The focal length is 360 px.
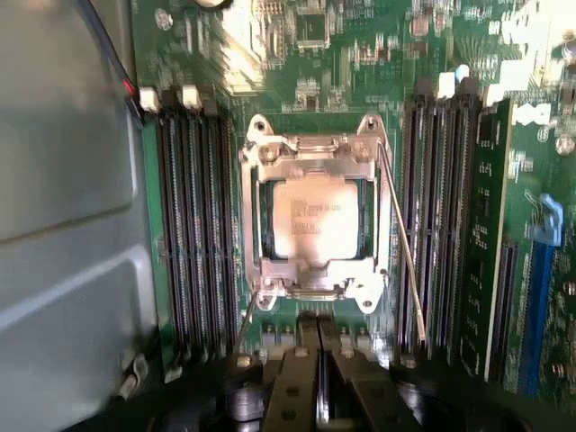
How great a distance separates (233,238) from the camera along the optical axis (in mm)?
191

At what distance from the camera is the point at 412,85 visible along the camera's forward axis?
0.17 meters

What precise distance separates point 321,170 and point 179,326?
0.12 m

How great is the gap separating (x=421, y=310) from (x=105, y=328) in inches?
6.22

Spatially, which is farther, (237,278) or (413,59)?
(237,278)

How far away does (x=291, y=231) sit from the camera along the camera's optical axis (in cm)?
18.0

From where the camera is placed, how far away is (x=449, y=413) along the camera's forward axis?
8.5 centimetres

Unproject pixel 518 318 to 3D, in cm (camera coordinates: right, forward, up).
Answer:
(12.5, 18.9, -5.3)

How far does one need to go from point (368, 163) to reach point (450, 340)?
0.11 meters

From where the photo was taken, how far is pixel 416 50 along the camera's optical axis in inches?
6.61

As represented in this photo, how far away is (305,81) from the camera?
17.5cm

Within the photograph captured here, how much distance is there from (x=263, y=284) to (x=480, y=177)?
0.389 ft

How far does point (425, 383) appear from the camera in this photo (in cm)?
9.0

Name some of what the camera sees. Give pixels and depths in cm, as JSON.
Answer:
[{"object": "cpu", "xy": [315, 219], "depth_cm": 17.8}, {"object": "case wall", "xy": [63, 180], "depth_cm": 13.2}, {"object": "socket", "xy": [311, 154], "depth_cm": 17.5}]

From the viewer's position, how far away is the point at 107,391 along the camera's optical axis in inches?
6.51

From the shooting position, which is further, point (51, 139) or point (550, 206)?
point (550, 206)

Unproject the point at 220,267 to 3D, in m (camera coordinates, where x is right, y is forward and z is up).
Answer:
(-0.037, 0.194, -0.026)

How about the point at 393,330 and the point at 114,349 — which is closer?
the point at 114,349
